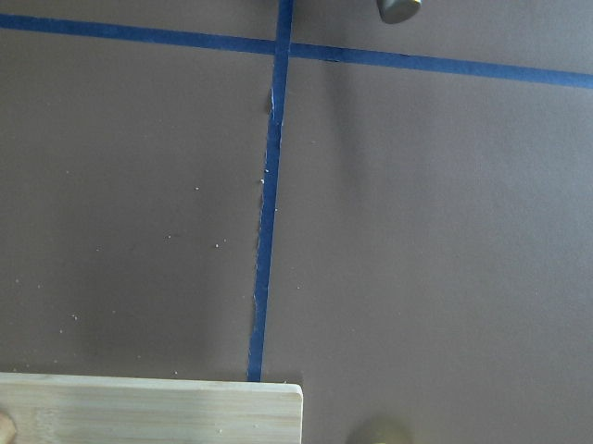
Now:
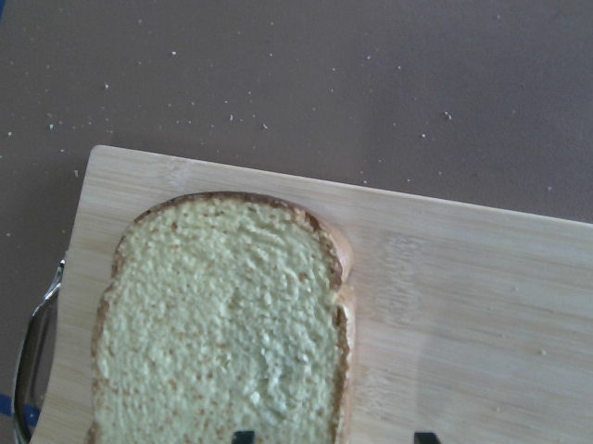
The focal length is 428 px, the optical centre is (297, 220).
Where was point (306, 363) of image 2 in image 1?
out of view
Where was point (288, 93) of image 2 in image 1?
out of view
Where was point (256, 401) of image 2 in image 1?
out of view
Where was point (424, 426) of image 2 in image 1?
out of view
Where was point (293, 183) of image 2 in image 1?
out of view
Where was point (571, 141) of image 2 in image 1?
[148, 327]
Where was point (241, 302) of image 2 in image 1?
out of view
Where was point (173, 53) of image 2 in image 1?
out of view
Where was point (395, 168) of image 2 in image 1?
[45, 354]
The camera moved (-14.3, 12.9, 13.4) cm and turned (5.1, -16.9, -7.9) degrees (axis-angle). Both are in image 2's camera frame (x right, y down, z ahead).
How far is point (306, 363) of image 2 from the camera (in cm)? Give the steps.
Match in image 1: out of view, so can't triangulate
Depth ≈ 16.6 cm
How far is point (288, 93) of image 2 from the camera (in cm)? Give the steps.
Match in image 1: out of view, so can't triangulate
Depth ≈ 21.6 cm
